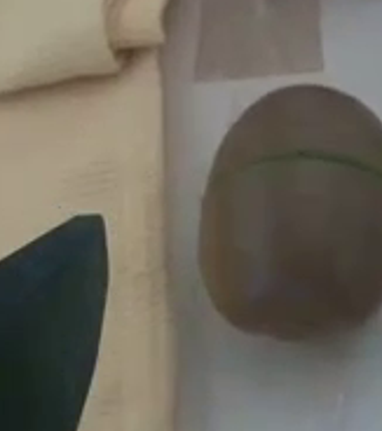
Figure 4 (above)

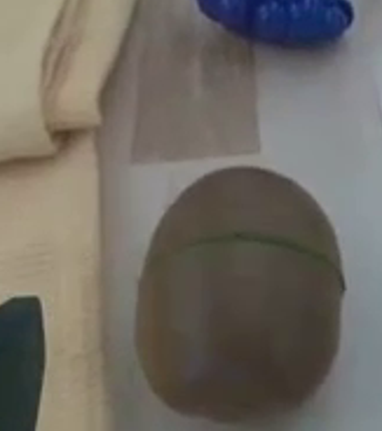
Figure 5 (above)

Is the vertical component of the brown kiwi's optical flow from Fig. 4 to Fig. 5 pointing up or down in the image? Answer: Down.
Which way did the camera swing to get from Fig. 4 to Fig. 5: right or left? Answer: Right.
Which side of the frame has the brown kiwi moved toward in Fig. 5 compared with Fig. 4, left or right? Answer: Left.
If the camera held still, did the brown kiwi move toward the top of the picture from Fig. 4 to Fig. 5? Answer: No.
